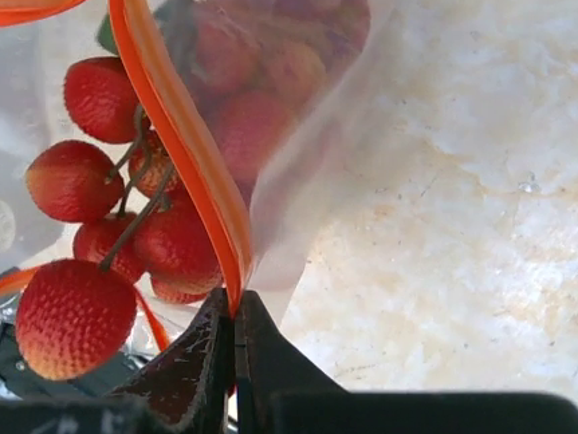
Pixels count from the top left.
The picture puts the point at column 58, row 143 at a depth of 20.0 cm.
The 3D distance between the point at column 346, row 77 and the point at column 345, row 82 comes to 0.4 cm.
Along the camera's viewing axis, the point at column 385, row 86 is 33.7 cm out.
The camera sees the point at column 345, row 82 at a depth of 34.1 cm.
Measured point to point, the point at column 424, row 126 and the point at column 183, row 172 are 24.8 cm apart.
